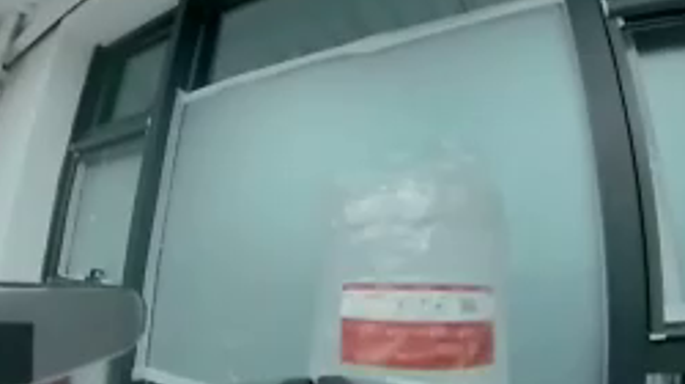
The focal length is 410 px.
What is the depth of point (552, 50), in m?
0.982
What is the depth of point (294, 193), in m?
1.328
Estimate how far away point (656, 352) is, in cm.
64.6
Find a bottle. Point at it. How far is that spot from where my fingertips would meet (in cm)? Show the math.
Where the fingertips would meet: at (287, 372), depth ≈ 10.7 cm
Bottle: at (415, 270), depth ≈ 46.1 cm
Forward = object depth - fingertip depth = 46.1 - 10.7 = 35.4 cm
Right of the fingertips ≈ 12.4 cm
Down from the fingertips ≈ 5.4 cm
Total distance = sqrt(forward^2 + right^2 + down^2) = sqrt(35.4^2 + 12.4^2 + 5.4^2) = 37.9 cm
